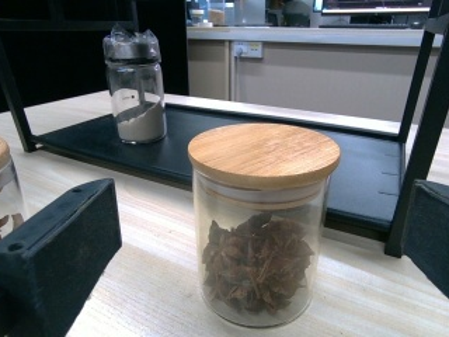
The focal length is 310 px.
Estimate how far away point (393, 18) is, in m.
1.713
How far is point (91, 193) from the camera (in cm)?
8.0
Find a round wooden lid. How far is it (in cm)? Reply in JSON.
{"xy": [260, 156], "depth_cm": 12.5}
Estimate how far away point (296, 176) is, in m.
0.111
